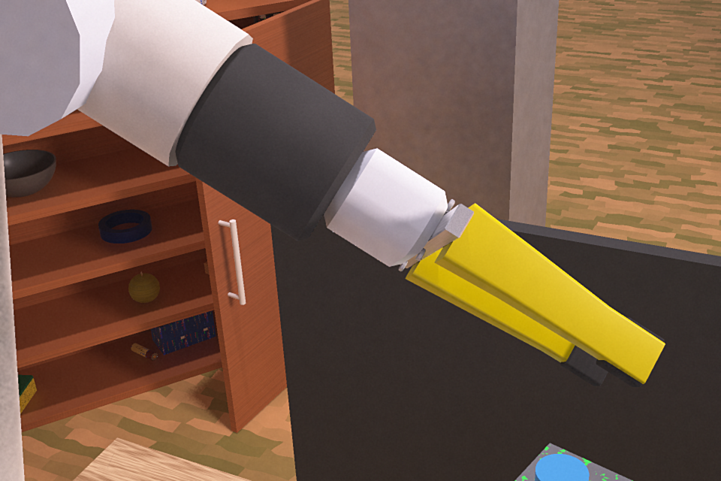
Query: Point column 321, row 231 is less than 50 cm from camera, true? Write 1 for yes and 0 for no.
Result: 0
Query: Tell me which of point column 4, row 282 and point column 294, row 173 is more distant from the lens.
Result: point column 4, row 282
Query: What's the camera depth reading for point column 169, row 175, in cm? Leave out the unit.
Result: 174.7
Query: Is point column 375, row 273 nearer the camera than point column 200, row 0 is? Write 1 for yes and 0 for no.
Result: 1
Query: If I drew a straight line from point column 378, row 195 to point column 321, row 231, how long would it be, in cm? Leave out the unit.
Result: 72.3
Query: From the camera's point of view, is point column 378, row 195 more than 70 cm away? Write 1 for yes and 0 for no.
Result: 0
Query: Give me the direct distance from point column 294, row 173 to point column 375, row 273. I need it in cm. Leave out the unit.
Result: 72.1
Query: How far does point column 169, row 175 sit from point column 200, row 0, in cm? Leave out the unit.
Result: 33.2
